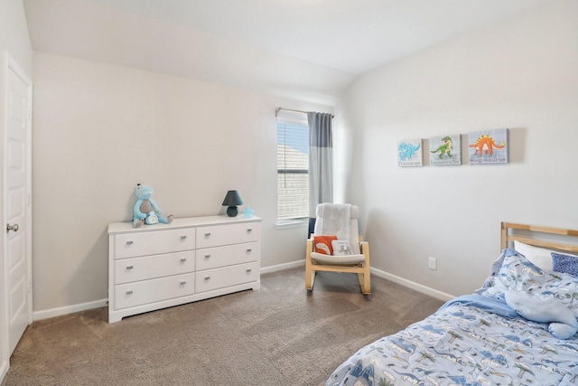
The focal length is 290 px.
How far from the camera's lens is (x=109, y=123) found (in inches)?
111

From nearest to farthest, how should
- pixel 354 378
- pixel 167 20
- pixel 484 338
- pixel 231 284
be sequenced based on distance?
1. pixel 354 378
2. pixel 484 338
3. pixel 167 20
4. pixel 231 284

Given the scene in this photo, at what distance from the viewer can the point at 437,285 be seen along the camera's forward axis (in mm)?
3080

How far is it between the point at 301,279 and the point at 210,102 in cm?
239

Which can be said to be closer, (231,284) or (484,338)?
(484,338)

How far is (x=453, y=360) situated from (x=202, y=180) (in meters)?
2.84

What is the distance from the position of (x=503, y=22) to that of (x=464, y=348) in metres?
2.69

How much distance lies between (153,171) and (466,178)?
3171 mm

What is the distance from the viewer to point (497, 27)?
255cm

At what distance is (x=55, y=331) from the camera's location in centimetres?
235

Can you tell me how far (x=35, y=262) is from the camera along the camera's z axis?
2545 mm

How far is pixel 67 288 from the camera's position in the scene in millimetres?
2678

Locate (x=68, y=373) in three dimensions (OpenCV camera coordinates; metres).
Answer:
(-1.42, 1.16, 1.85)

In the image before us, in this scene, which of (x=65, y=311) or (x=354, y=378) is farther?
(x=65, y=311)

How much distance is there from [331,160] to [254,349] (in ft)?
9.20

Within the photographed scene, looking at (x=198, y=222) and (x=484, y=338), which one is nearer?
(x=484, y=338)

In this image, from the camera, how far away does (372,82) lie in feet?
12.3

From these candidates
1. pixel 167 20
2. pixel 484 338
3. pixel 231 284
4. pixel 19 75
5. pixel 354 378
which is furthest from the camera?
pixel 231 284

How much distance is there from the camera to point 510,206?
2.51 m

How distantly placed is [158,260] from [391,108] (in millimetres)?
3097

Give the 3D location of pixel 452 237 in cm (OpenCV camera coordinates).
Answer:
(167, 45, 296)

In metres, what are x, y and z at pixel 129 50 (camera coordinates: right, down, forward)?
(-1.51, -1.36, 2.74)

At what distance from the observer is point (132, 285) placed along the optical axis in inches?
102
